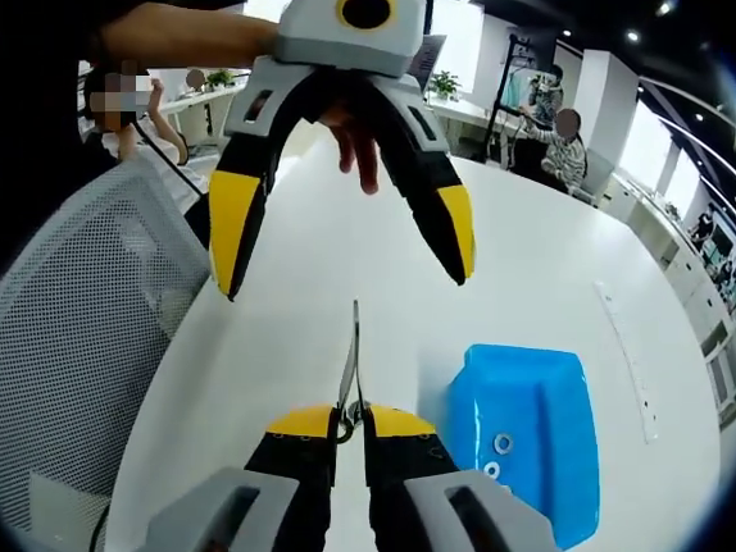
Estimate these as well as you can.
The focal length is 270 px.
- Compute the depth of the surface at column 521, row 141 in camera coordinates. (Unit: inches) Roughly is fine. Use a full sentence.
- From where the picture was taken, the surface at column 521, row 141 is about 73 in away.
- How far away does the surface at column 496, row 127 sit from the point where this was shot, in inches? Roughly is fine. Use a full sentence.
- Along the camera's viewing axis, the surface at column 496, row 127 is 66 in out.
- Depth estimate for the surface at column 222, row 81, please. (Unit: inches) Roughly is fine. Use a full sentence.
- Seen from the camera, the surface at column 222, row 81 lies at a depth of 95 in.
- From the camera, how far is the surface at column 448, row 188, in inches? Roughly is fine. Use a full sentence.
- Looking through the camera, the surface at column 448, row 188 is about 5 in away.
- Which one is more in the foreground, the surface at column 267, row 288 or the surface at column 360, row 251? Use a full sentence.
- Of the surface at column 267, row 288 and the surface at column 360, row 251, the shallower in depth is the surface at column 267, row 288.
